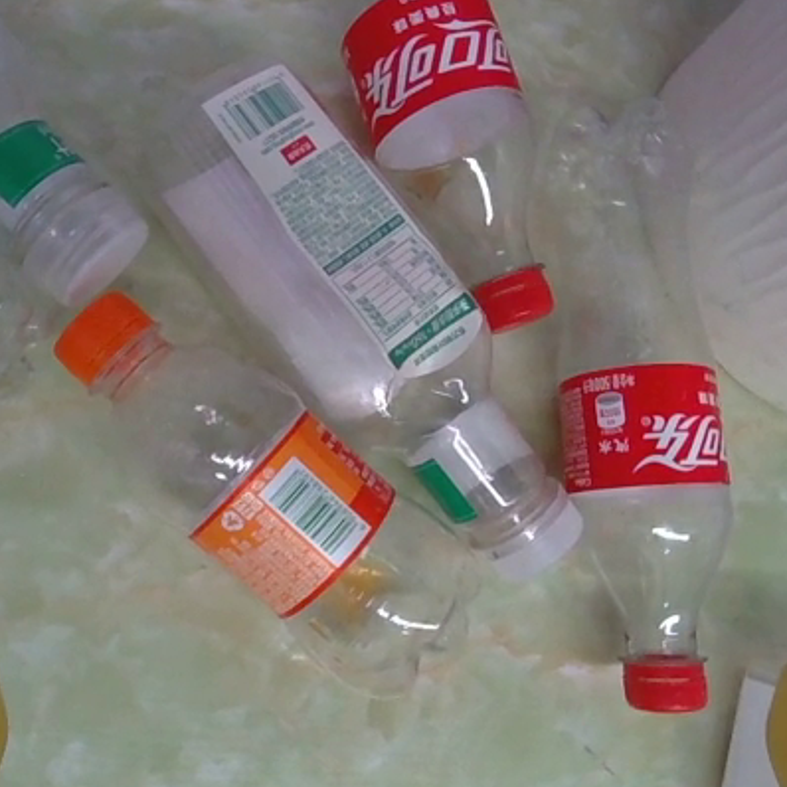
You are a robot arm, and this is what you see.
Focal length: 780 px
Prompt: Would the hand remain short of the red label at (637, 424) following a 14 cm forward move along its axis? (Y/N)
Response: Y.

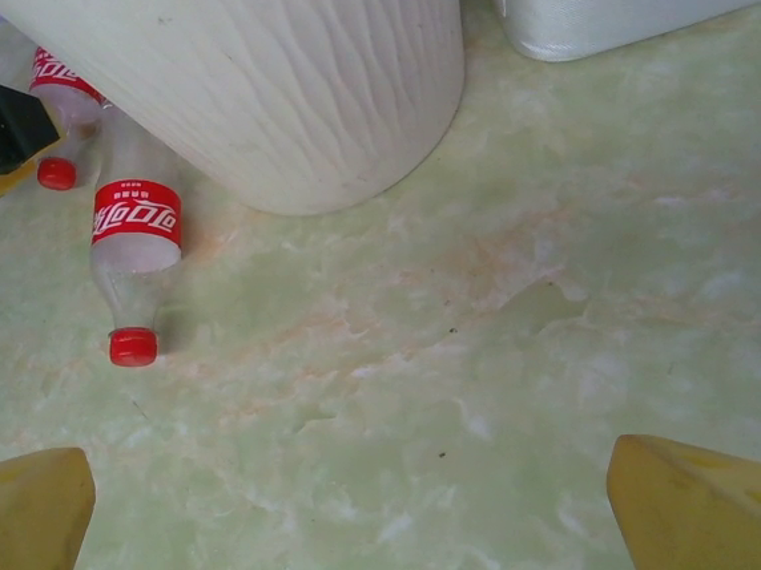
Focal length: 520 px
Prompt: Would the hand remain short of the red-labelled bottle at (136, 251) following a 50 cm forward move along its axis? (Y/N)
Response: N.

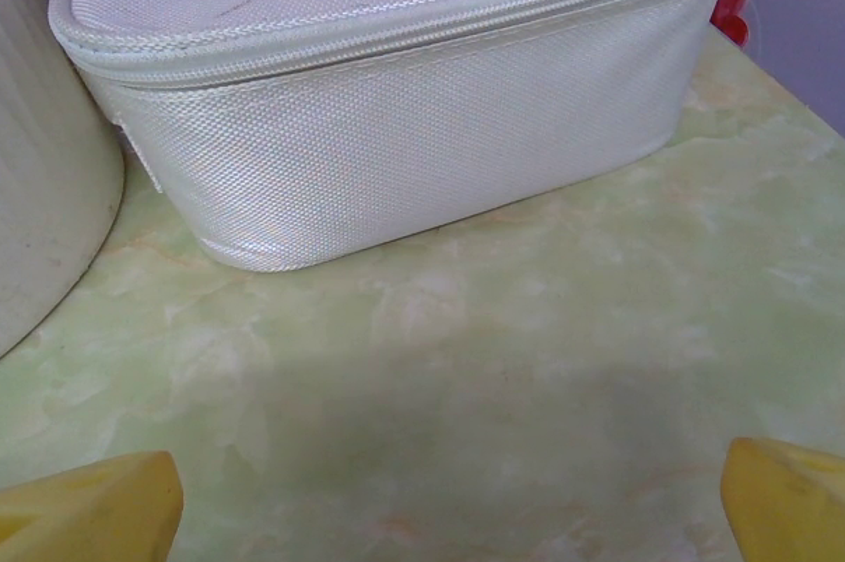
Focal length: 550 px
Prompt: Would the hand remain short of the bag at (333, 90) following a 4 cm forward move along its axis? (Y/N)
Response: Y.

